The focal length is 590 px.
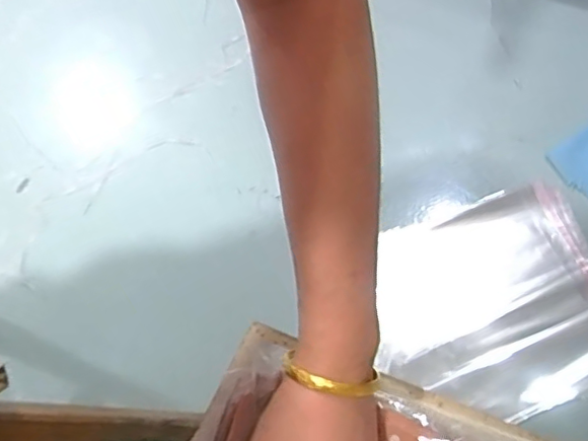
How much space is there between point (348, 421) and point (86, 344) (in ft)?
2.037

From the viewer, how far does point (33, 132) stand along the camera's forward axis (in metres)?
1.109

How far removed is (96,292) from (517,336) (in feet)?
1.939

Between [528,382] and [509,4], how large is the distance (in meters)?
0.691

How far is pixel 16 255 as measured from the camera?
99.4cm

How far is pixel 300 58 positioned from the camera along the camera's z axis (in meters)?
0.331

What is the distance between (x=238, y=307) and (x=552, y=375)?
437 mm

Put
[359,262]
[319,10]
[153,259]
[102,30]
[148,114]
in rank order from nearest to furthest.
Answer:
[319,10]
[359,262]
[153,259]
[148,114]
[102,30]

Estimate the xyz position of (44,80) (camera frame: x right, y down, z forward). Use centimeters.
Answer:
(-42.5, -24.9, 115.7)

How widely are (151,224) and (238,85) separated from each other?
0.873 feet

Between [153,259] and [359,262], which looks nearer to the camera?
[359,262]

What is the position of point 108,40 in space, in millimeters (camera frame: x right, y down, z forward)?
(-326, -333, 1173)

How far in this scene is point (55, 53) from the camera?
3.892 feet

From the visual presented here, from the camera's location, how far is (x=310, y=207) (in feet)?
1.136

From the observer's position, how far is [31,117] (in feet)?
3.693

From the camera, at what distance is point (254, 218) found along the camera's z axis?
3.007ft

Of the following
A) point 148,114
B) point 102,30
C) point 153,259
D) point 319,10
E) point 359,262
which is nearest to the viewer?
point 319,10

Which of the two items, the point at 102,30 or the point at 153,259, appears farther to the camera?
the point at 102,30

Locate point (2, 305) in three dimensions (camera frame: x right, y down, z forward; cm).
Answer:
(-39.1, 11.6, 94.0)

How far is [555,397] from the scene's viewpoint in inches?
28.32

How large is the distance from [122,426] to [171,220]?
1.280 feet

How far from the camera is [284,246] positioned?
0.878 m

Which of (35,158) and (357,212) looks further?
(35,158)
